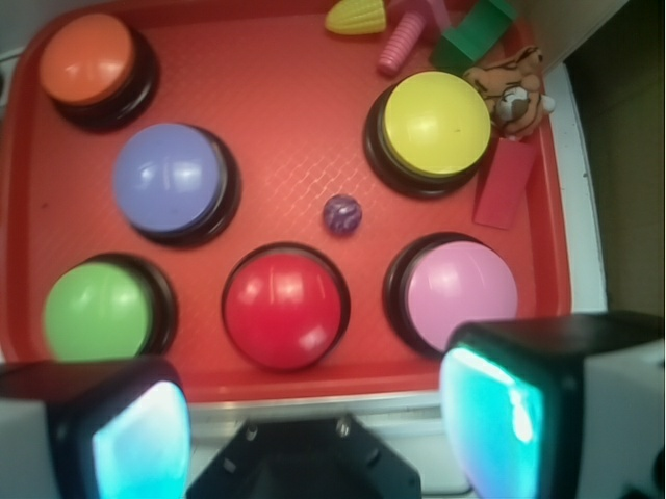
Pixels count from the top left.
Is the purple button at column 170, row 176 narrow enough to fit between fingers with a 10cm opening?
Yes.
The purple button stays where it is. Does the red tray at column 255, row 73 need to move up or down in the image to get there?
down
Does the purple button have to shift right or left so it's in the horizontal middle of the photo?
right
